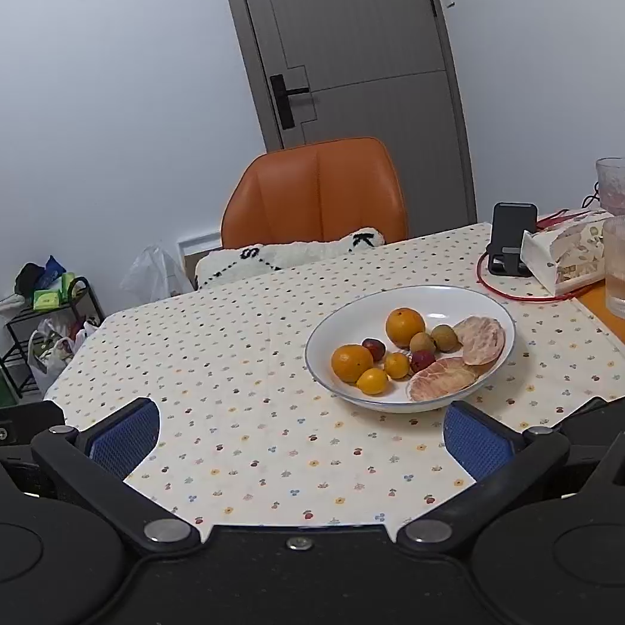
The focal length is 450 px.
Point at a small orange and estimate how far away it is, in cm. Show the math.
Location: (350, 361)
Edges: (336, 375), (365, 347)
Size in the image = sqrt((365 - 336)^2 + (375 - 347)^2) = 40 px
Physical size ≈ 3.8 cm
Depth = focal length * physical size / size in the image = 450 * 3.8 / 40 = 42.8 cm
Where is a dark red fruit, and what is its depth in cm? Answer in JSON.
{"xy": [377, 347], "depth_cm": 44.8}
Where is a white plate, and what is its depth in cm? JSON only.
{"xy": [440, 304], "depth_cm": 48.8}
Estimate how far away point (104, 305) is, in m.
2.12
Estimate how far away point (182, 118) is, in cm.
179.1
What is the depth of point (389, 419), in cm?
38.2
